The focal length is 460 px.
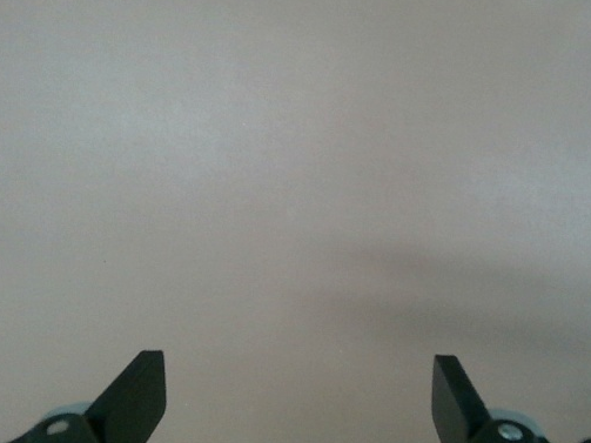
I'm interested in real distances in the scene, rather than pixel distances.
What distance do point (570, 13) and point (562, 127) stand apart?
6.33 inches

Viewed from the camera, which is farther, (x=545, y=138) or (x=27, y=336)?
(x=27, y=336)

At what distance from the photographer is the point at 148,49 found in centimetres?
63.0

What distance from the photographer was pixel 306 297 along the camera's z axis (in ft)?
2.14

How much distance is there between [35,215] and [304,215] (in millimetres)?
374

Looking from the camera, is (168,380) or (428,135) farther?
(168,380)

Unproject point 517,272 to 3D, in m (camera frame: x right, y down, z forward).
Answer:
(0.322, 0.073, 0.640)

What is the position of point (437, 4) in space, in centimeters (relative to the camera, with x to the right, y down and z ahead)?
(19.8, -30.3, 61.1)

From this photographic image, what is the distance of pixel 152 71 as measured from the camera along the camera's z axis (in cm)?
63.3

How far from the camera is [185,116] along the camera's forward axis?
636 millimetres

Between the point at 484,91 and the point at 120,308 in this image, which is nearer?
the point at 484,91

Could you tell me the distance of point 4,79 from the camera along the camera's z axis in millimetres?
640

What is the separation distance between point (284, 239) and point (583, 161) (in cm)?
44.3

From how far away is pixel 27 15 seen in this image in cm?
63.1

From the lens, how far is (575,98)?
61.5cm

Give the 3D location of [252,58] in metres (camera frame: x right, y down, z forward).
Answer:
(-0.059, -0.225, 0.626)

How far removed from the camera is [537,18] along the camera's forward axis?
0.61 m

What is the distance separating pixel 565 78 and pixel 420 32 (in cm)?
21.9

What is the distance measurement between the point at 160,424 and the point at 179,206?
0.32m

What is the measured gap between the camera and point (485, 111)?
0.62 meters

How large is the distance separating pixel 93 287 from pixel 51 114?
0.25m
